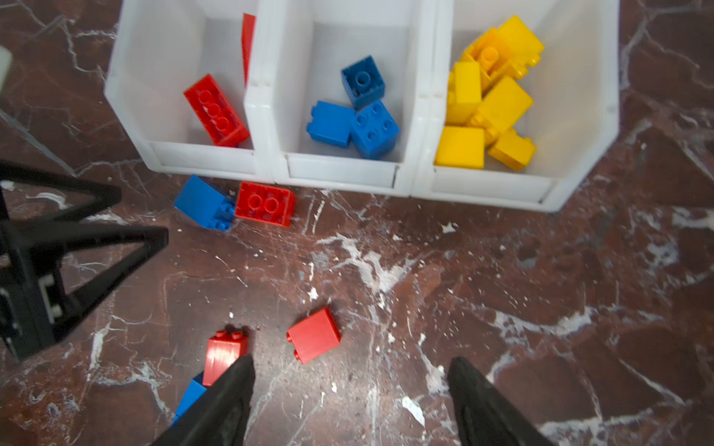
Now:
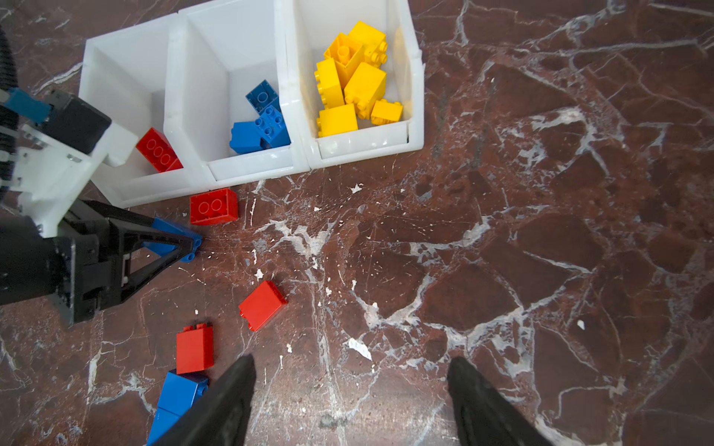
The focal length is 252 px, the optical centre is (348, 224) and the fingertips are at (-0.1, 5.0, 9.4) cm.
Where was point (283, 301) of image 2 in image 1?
[338, 336]
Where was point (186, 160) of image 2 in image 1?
[262, 144]
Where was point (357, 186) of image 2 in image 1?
[450, 225]
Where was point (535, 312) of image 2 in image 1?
[613, 427]
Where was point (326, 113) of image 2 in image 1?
[448, 132]
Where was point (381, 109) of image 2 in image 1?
[509, 144]
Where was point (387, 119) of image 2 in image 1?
[515, 159]
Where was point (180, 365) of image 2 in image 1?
[208, 375]
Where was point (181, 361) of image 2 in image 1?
[209, 371]
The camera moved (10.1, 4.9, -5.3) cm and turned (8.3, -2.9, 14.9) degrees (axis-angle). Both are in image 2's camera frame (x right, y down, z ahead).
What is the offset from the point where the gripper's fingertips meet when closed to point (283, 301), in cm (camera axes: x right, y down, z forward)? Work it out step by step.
Same point in image 1: (338, 336)
Lens distortion: small
With the camera's turn undone = (338, 336) rotated by (-8.3, 2.9, -14.9) degrees = (387, 380)
Parallax in x = 387 - 283 = 104 px
Pixels from centre = 387 - 348 = 39 px
Depth = (focal length · move right - pixels from centre · move ahead) / parallax = (252 · 10.1 - 39 · (-5.3)) / 104 = (2545.2 - (-206.7)) / 104 = 2751.9 / 104 = 26.5 cm
Right of the camera ≈ -6.8 cm
Down from the camera ≈ 7.7 cm
From the fingertips = (right, down, depth) - fingertips = (-6.8, 7.7, 26.5) - (-0.1, 5.0, 9.4) = (-6.7, 2.7, 17.1) cm
Would the fingertips close on that exact spot? no
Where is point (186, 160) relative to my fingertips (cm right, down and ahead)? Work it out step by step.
Same point in image 1: (262, 144)
Lens distortion: small
With the camera's turn undone = (262, 144) rotated by (-8.3, 2.9, -14.9) degrees = (266, 205)
Parallax in x = 266 - 186 = 80 px
Pixels from centre = 266 - 348 = -82 px
Depth = (focal length · move right - pixels from centre · move ahead) / parallax = (252 · 10.1 - (-82) · (-5.3)) / 80 = (2545.2 - 434.6) / 80 = 2110.6 / 80 = 26.4 cm
Right of the camera ≈ -16.9 cm
Down from the camera ≈ -6.3 cm
From the fingertips = (right, down, depth) - fingertips = (-16.9, -6.3, 26.4) - (-0.1, 5.0, 9.4) = (-16.8, -11.3, 17.0) cm
Would the fingertips close on that exact spot? no
